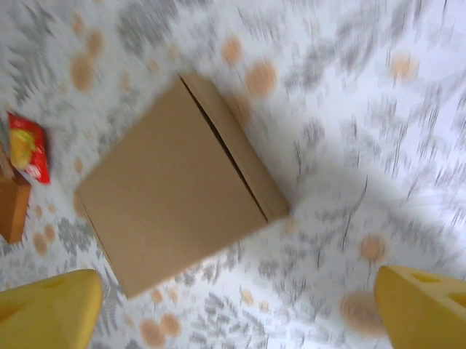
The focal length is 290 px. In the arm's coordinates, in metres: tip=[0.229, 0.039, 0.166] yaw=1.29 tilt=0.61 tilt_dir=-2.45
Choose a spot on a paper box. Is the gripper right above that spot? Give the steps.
Paper box: at (175, 182)
Spot straight below the gripper: (332, 199)
Gap right in the picture ≈ -0.123 m
Gap up in the picture ≈ 0.014 m
Picture right, in the arm's axes = (cos(yaw), sin(yaw)) = (cos(1.29), sin(1.29)) = (0.277, 0.961)
Picture up, in the arm's axes = (-sin(yaw), cos(yaw)) = (-0.961, 0.277)
Move = gap right × picture right + gap up × picture up = -0.123 × (0.277, 0.961) + 0.014 × (-0.961, 0.277) = (-0.048, -0.114) m
Goal = tip + move = (0.229, 0.039) + (-0.048, -0.114) = (0.181, -0.075) m
Length of the move = √((-0.048)² + (-0.114)²) = 0.124 m
Lined up (within 0.02 m)? 0.124 ≥ 0.02, so no
